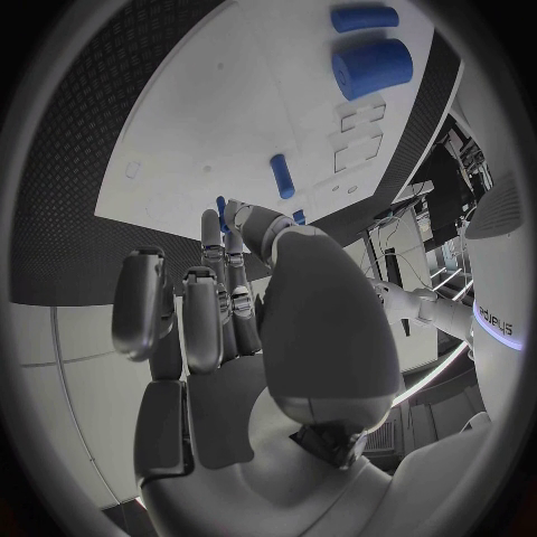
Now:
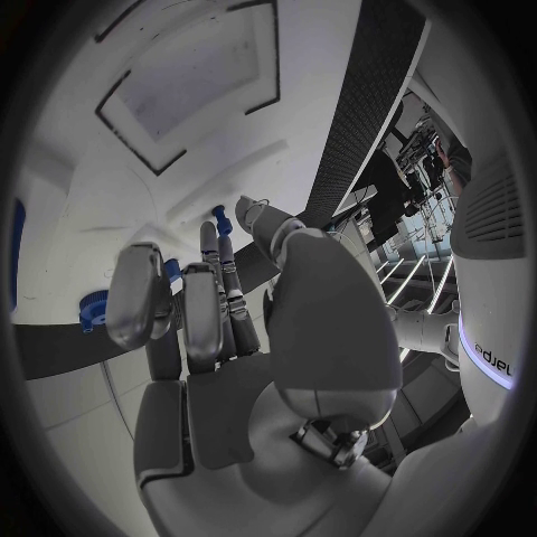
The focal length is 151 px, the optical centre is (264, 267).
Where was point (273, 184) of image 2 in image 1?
[361, 177]
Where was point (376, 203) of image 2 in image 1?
[434, 199]
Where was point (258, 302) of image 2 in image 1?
hidden
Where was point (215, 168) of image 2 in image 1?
[343, 168]
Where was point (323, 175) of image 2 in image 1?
[387, 173]
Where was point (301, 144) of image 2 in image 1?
[378, 160]
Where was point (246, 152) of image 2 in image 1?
[356, 163]
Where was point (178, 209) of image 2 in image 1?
[320, 181]
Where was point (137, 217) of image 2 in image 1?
[304, 180]
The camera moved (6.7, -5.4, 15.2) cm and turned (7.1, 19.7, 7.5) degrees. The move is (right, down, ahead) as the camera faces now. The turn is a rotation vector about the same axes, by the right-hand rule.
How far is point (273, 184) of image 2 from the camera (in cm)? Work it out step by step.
In image 1: (361, 177)
Lens distortion: too large to triangulate
Estimated depth ≈ 14.8 cm
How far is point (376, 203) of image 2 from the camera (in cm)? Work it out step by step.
In image 1: (434, 199)
Lens distortion: too large to triangulate
Estimated depth ≈ 86.6 cm
